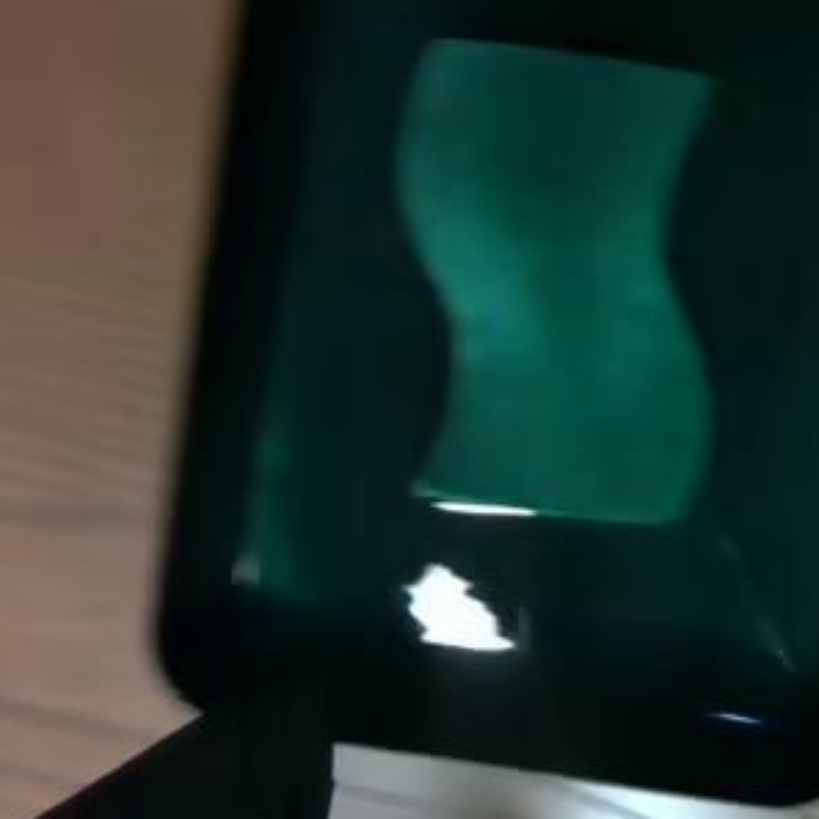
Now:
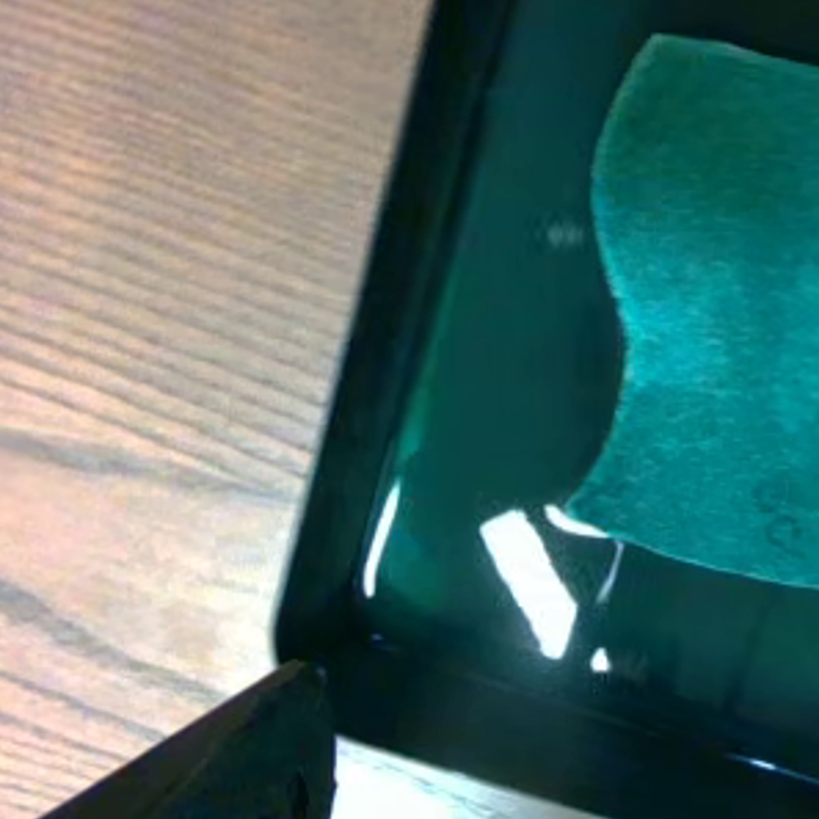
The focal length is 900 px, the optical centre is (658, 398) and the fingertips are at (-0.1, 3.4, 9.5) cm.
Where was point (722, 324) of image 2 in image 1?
[539, 295]
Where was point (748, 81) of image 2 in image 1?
[529, 74]
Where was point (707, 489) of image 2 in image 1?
[546, 446]
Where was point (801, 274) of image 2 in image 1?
[603, 243]
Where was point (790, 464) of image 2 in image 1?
[619, 414]
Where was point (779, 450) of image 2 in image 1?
[607, 403]
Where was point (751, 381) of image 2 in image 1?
[572, 344]
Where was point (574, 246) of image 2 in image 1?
[397, 245]
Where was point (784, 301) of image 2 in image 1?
[592, 269]
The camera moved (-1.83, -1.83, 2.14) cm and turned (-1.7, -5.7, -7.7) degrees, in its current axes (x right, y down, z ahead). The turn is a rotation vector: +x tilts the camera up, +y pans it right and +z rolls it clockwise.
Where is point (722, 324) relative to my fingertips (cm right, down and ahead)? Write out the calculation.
In image 1: (539, 295)
Lens distortion: small
With the camera's turn undone = (539, 295) rotated by (1.7, 5.7, 7.7) degrees = (645, 260)
Disparity in x = 645 - 722 = -77 px
Pixels from centre = 645 - 658 = -13 px
Depth = (focal length × move right - pixels from centre × move ahead) / disparity = (900 × (-1.83) - (-13) × 2.14) / (-77) = (-1647 - (-27.82)) / (-77) = -1619.18 / (-77) = 21.0 cm
Right of the camera = (x - centre x) × depth / focal length = (722 - 658) × 21.0 / 900 = 1.5 cm
Down from the camera = (y - centre y) × depth / focal length = (324 - 398) × 21.0 / 900 = -1.7 cm
From the fingertips = (right, down, depth) - fingertips = (1.5, -1.7, 21.0) - (-0.1, 3.4, 9.5) = (1.6, -5.1, 11.5) cm
Would closing now pinch that exact spot? no
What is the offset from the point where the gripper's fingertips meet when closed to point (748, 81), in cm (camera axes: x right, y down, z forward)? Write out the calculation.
In image 1: (529, 74)
Lens distortion: small
With the camera's turn undone = (529, 74) rotated by (1.7, 5.7, 7.7) degrees = (665, 37)
Disparity in x = 665 - 748 = -83 px
Pixels from centre = 665 - 658 = 7 px
Depth = (focal length × move right - pixels from centre × move ahead) / disparity = (900 × (-1.83) - 7 × 2.14) / (-83) = (-1647 - 14.98) / (-83) = -1661.98 / (-83) = 20.0 cm
Right of the camera = (x - centre x) × depth / focal length = (748 - 658) × 20.0 / 900 = 2.0 cm
Down from the camera = (y - centre y) × depth / focal length = (81 - 398) × 20.0 / 900 = -7.0 cm
From the fingertips = (right, down, depth) - fingertips = (2.0, -7.0, 20.0) - (-0.1, 3.4, 9.5) = (2.1, -10.4, 10.5) cm
Would closing now pinch that exact spot? no
